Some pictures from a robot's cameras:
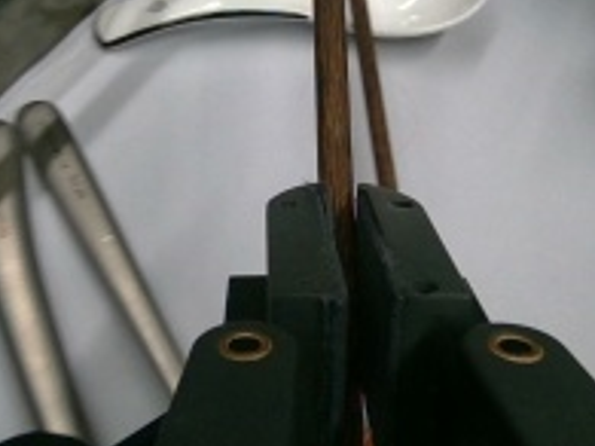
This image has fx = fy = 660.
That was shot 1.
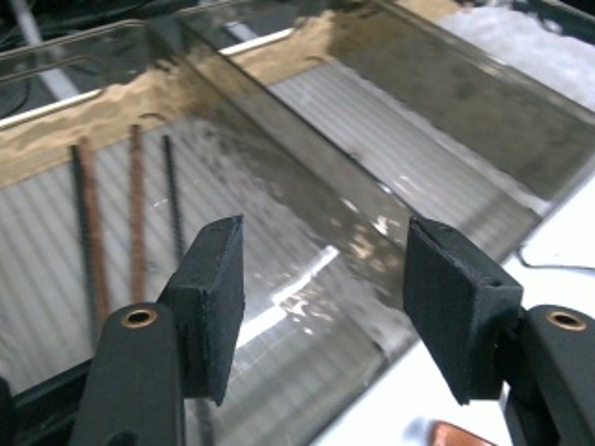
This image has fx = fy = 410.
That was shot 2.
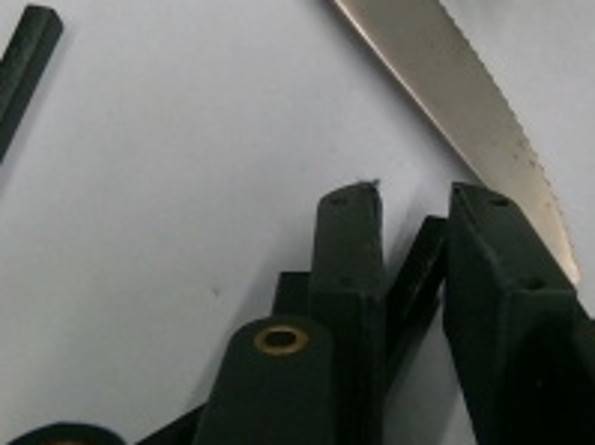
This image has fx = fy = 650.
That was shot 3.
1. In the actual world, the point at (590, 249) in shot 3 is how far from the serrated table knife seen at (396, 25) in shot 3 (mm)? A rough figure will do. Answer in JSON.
{"value_mm": 57}
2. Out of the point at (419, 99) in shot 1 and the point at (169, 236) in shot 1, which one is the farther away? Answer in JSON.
{"value": "point at (419, 99) in shot 1"}
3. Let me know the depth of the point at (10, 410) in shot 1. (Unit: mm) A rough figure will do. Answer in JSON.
{"value_mm": 151}
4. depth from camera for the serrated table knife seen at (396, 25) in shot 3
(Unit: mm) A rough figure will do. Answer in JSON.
{"value_mm": 128}
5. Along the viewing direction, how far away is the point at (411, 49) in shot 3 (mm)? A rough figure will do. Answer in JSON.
{"value_mm": 125}
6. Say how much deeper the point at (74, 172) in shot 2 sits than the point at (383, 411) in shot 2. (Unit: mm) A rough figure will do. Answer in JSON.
{"value_mm": 63}
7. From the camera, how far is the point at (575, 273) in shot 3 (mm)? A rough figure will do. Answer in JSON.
{"value_mm": 109}
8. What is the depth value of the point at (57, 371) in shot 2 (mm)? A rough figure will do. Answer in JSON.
{"value_mm": 198}
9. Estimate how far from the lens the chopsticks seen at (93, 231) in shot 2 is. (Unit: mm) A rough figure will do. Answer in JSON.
{"value_mm": 247}
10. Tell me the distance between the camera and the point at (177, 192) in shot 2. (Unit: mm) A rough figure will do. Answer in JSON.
{"value_mm": 274}
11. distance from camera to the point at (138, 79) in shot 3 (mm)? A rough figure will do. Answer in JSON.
{"value_mm": 133}
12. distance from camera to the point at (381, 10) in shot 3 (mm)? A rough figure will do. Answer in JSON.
{"value_mm": 130}
